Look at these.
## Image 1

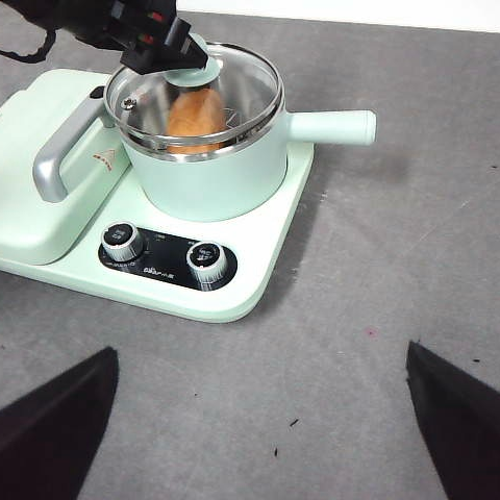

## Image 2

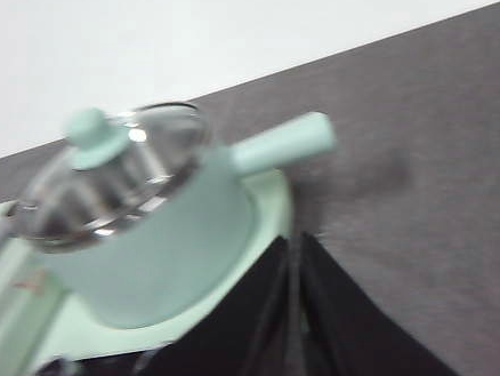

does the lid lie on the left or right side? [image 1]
Left.
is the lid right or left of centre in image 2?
Left.
